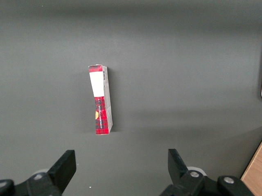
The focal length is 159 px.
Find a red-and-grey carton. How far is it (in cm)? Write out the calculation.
Position in the image: (100, 100)
Edges: (97, 64), (104, 134)
Apparent size = sqrt((104 - 97)**2 + (134 - 64)**2) = 70 px
Actual size ~ 21.4 cm
Distance = focal length * actual size / apparent size = 159 * 21.4 / 70 = 48.6 cm
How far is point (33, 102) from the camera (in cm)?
53.6
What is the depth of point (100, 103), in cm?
48.0
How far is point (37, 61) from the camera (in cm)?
51.1
